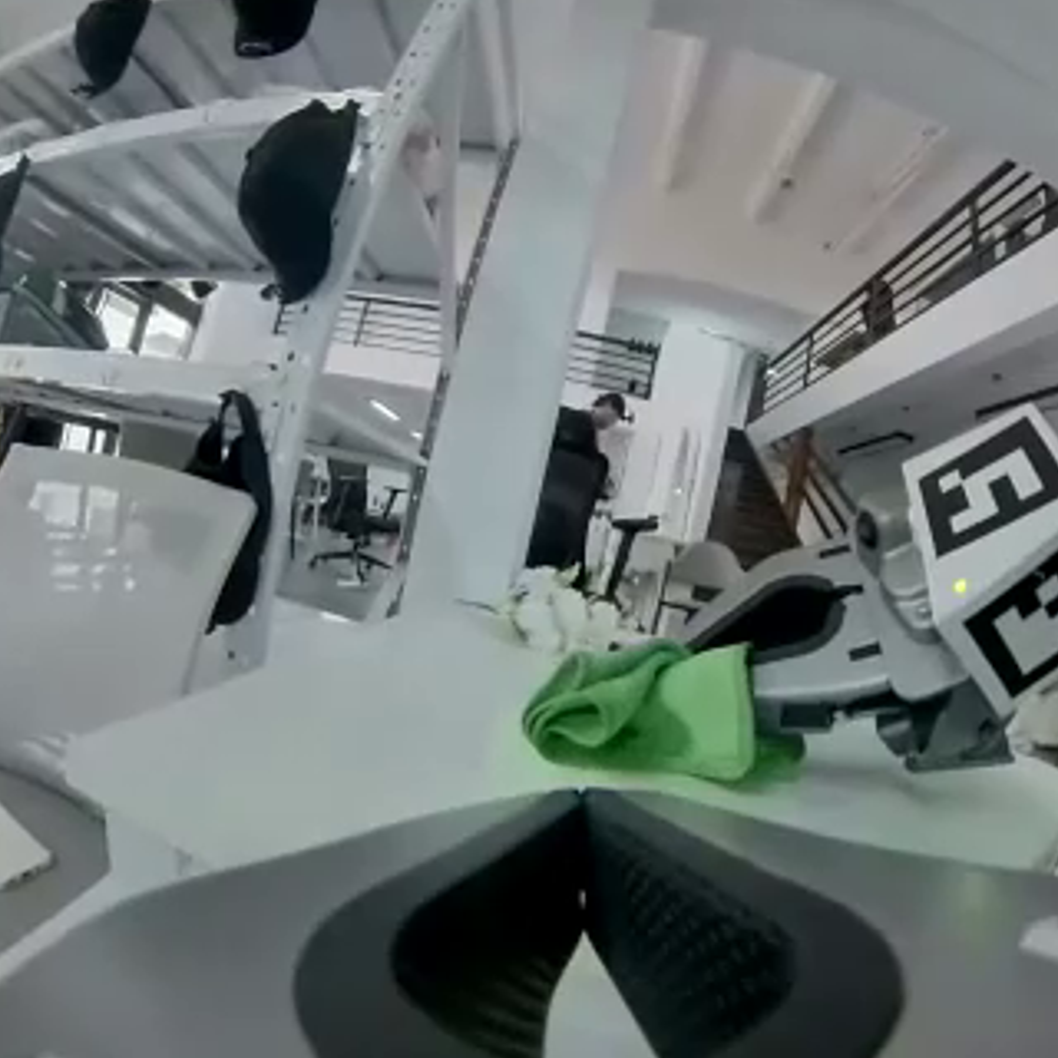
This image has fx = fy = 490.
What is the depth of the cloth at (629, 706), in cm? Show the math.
Physical size ≈ 10.0 cm
Endpoints: (532, 699), (756, 717)
Apparent size = √((756 − 532)² + (717 − 699)²) = 225 px
Depth = focal length × physical size / apparent size = 490 × 10.0 / 225 = 21.8 cm
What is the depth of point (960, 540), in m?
0.148
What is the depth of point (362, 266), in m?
1.028
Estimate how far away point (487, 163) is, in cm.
108.6
